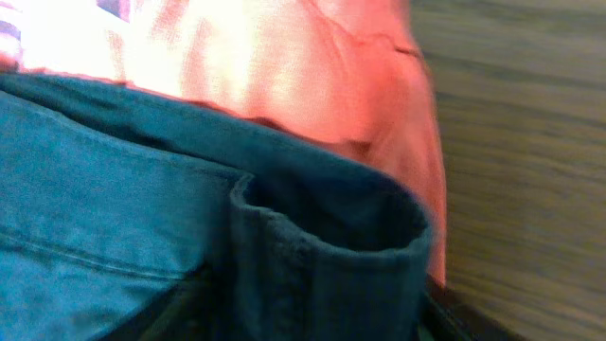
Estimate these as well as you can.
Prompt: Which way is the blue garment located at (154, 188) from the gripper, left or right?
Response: left

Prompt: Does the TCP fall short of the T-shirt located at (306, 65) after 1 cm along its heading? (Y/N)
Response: Y

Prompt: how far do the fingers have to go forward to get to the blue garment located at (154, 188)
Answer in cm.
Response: 1.3 cm

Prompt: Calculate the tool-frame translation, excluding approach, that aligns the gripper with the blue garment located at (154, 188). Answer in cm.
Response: left: 4.7 cm and up: 2.5 cm

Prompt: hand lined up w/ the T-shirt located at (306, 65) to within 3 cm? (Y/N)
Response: N

